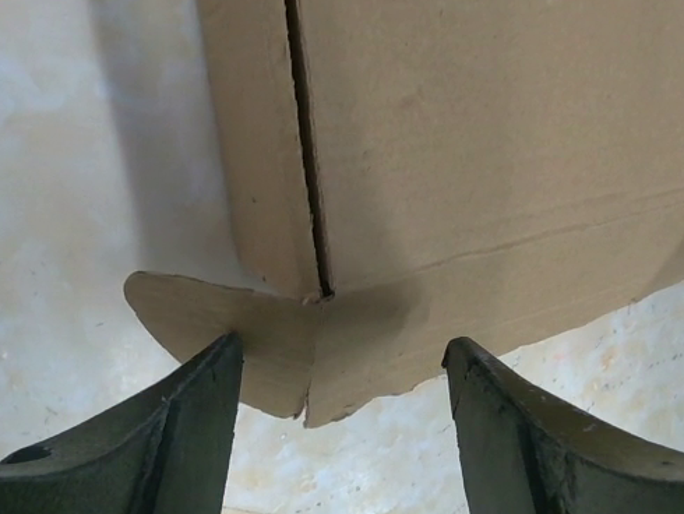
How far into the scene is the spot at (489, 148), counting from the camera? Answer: 0.145 metres.
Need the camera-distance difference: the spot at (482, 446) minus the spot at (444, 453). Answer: -0.145 metres.
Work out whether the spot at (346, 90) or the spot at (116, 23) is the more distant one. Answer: The spot at (116, 23).
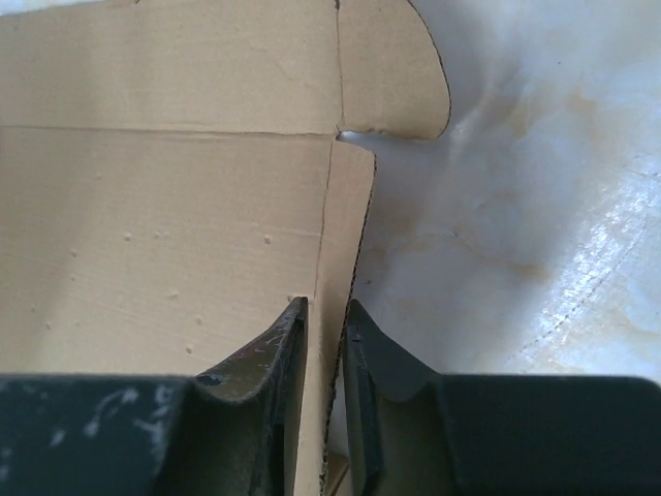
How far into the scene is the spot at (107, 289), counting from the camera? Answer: 0.225 metres.
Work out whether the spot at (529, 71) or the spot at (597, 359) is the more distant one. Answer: The spot at (597, 359).
